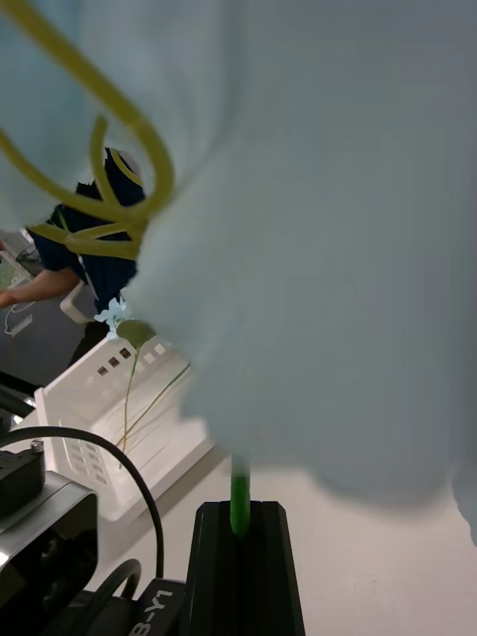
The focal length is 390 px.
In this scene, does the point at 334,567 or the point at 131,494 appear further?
the point at 131,494

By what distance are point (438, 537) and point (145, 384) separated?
1.678ft

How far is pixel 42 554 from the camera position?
4.92 inches

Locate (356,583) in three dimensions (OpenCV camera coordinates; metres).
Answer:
(0.117, 0.252, 0.368)

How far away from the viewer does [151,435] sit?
620mm

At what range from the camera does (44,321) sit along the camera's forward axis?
6.530 feet

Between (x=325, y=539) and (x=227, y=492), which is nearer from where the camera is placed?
(x=325, y=539)

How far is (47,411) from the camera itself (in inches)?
24.29

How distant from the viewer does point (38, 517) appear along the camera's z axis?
12.8cm

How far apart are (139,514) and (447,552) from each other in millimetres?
382

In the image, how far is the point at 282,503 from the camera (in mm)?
456

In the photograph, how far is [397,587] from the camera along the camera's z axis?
351 mm

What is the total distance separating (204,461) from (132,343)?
0.719 ft

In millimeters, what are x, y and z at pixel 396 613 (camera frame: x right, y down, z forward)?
(143, 259, 339)

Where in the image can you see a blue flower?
(328, 247)

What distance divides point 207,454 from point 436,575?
307 millimetres

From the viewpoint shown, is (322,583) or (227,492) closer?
(322,583)

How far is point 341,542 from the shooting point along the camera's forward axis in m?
0.398
